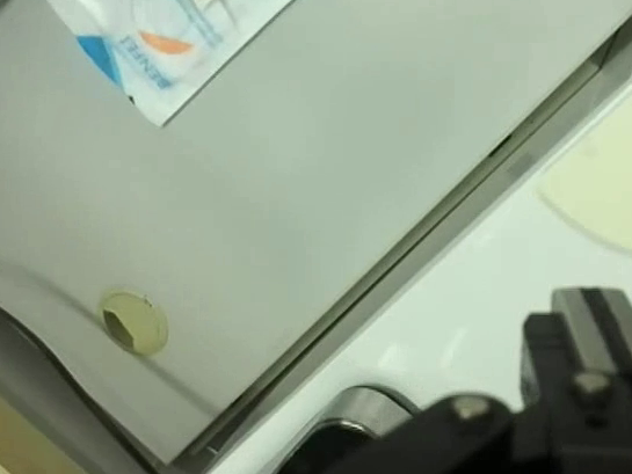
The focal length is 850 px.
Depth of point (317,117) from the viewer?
66.4 cm.
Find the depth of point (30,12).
74.7 cm.
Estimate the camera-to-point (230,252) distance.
75.0 cm.
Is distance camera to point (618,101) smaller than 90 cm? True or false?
True.
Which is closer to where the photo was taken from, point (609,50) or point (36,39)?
Point (609,50).
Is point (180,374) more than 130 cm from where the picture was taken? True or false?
False.
